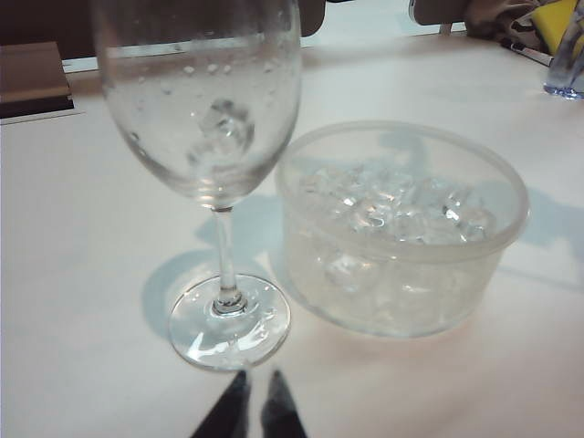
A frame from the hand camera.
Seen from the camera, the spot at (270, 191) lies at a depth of 0.37 m.
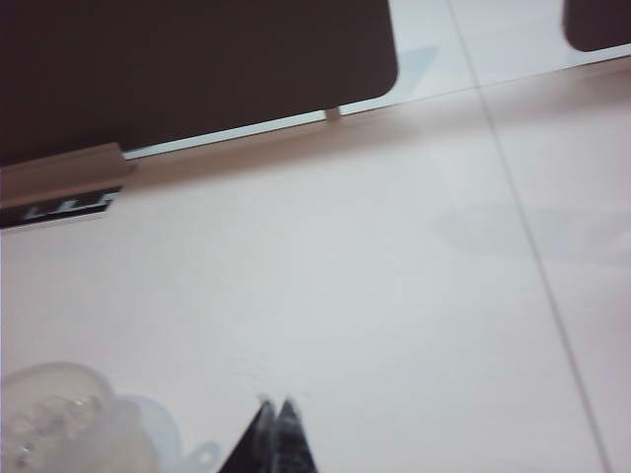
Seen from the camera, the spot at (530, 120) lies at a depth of 0.52 m.
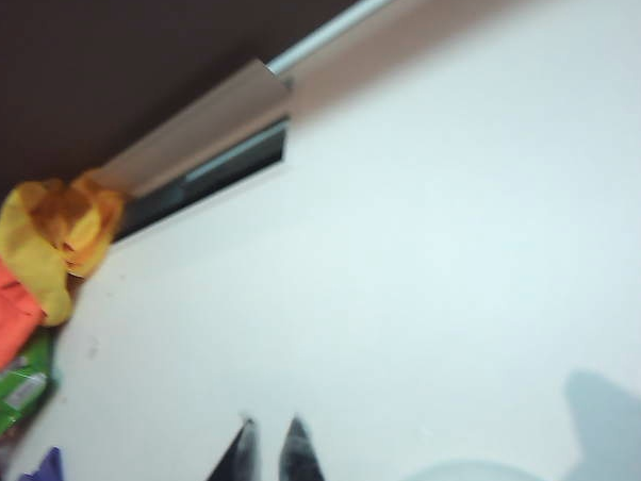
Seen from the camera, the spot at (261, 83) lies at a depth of 0.52 m.
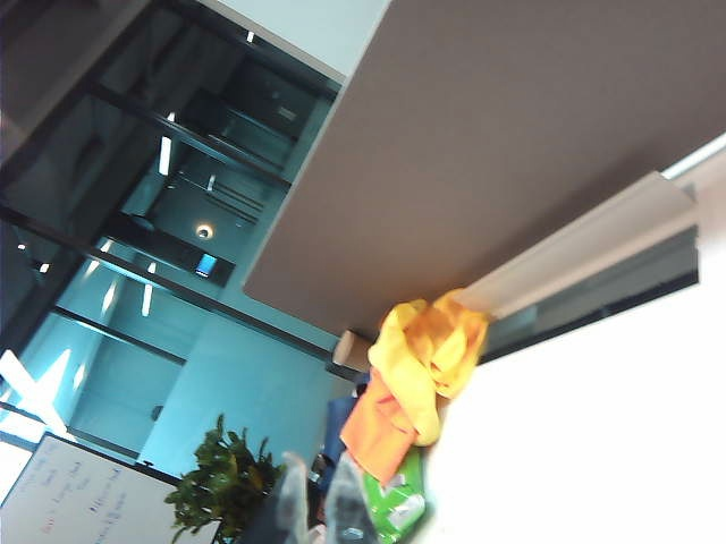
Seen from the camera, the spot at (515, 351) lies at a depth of 0.67 m.
